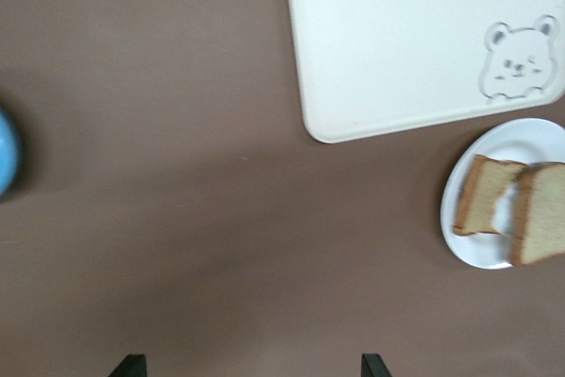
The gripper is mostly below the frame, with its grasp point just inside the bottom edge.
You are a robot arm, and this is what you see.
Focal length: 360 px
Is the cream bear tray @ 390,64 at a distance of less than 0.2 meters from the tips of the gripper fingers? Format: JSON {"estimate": false}
